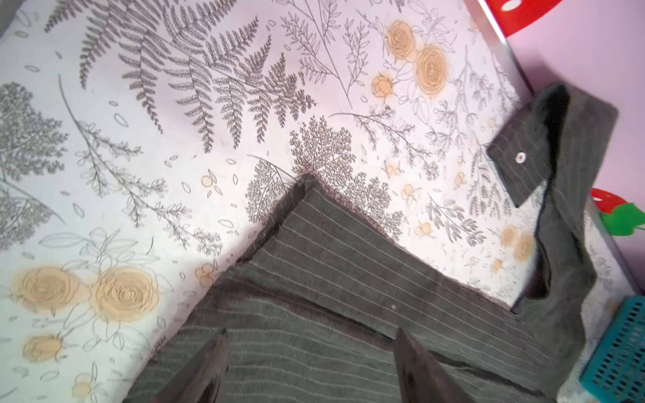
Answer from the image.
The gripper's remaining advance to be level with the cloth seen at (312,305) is 0.086m.
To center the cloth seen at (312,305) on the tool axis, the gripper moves 0.001m to the right and 0.076m down.
